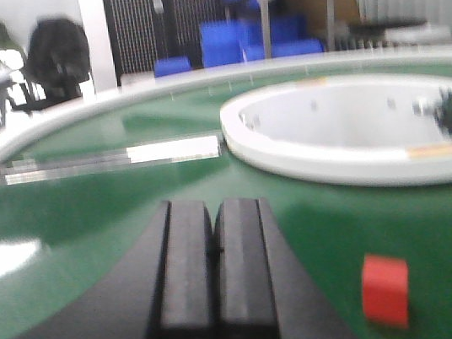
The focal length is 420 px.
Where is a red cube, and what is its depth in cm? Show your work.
Pixel: (385, 289)
Opposite edges: (362, 291), (408, 291)
Size in pixels = 408 - 362 = 46 px
Actual size ≈ 3.6 cm
Depth = focal length × actual size / size in pixels = 420 × 3.6 / 46 = 32.9 cm
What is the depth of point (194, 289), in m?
0.085
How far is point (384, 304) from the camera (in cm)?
35.1
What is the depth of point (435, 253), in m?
0.436
